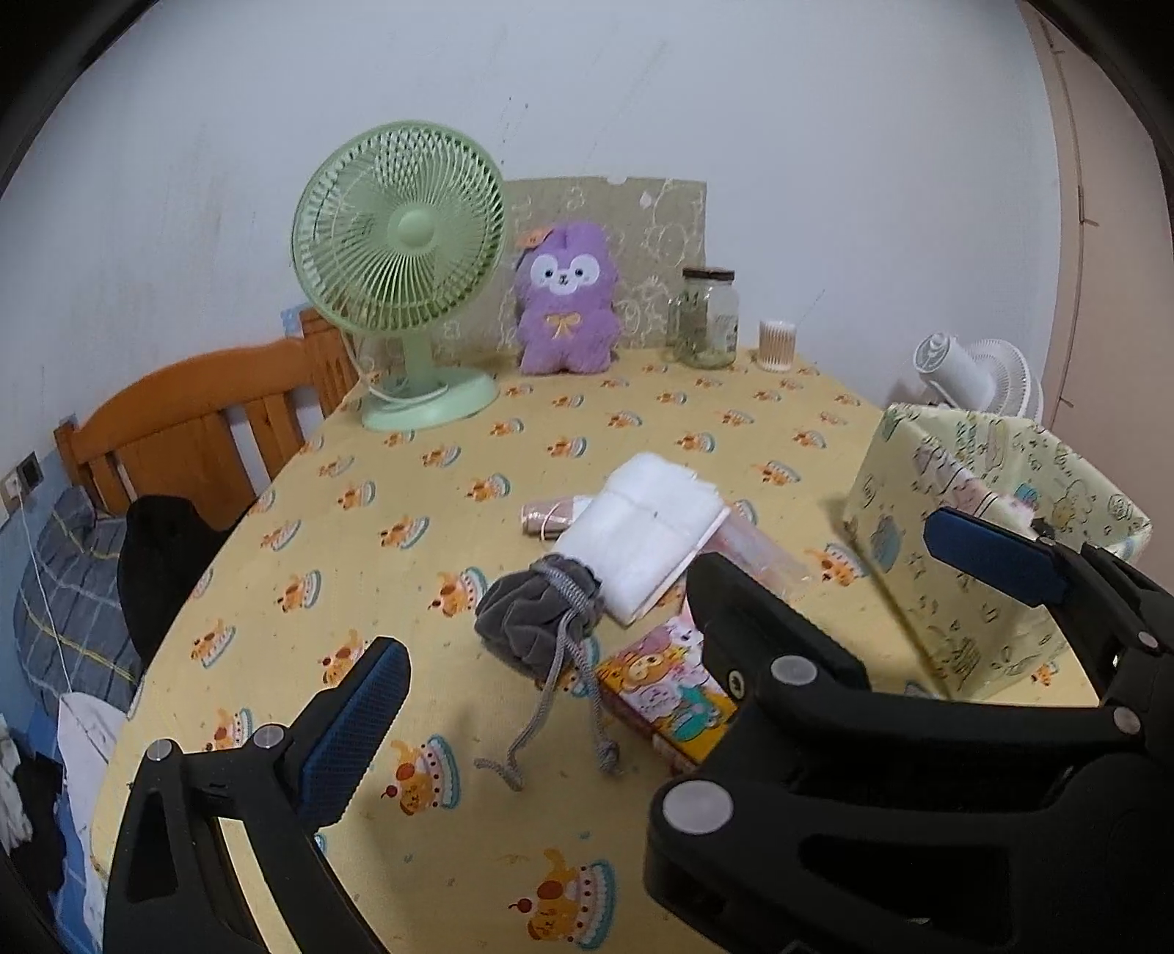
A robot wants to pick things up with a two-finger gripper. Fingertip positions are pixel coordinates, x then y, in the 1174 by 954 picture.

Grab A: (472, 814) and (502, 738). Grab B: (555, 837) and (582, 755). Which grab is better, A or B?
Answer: A

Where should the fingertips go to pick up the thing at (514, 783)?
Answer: [[486, 804], [512, 752]]

